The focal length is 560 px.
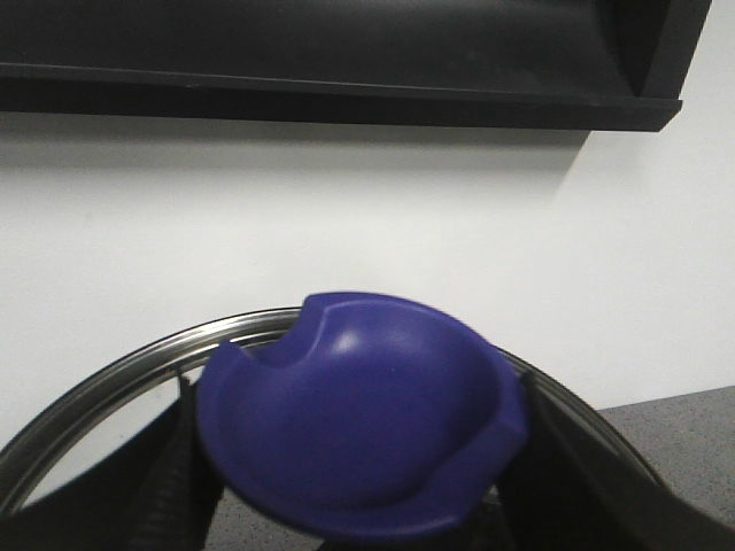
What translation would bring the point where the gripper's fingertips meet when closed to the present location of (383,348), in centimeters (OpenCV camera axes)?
(0.4, -1.2, 0.5)

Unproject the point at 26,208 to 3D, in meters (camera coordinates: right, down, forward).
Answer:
(-0.201, -0.026, 0.337)

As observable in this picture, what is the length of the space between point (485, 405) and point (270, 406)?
0.040 metres

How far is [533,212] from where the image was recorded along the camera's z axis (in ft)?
1.532

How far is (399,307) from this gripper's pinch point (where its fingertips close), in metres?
0.024

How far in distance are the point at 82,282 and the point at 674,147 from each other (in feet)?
1.555

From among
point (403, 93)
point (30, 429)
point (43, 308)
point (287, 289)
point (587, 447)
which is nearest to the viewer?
point (587, 447)

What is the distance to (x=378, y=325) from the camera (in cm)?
12.4

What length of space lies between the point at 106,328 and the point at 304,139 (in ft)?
0.603

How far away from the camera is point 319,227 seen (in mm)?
407

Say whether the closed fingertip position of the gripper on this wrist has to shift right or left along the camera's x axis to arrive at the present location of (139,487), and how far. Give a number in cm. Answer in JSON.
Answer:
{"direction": "left", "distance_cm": 2.9}

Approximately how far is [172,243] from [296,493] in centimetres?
30.7

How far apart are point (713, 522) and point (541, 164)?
40.9 centimetres

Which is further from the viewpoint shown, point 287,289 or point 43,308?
point 287,289

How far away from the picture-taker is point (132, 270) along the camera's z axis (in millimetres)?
372

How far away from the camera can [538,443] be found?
0.092m

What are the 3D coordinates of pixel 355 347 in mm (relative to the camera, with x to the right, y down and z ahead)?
(-3, 20, 121)

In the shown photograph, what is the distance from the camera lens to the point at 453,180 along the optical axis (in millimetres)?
431

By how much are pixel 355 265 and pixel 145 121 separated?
6.95 inches

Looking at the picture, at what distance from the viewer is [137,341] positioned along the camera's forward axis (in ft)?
1.290

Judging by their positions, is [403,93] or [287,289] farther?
[287,289]

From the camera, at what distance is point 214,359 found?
107mm

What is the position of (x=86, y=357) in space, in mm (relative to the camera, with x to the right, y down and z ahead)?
(-190, 71, 385)

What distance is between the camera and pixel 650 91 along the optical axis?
14.91 inches

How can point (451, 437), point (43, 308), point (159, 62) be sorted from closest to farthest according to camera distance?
point (451, 437), point (159, 62), point (43, 308)

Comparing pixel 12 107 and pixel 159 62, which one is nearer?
pixel 12 107

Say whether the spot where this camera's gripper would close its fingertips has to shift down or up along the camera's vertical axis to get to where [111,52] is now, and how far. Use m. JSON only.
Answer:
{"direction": "up", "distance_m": 0.130}
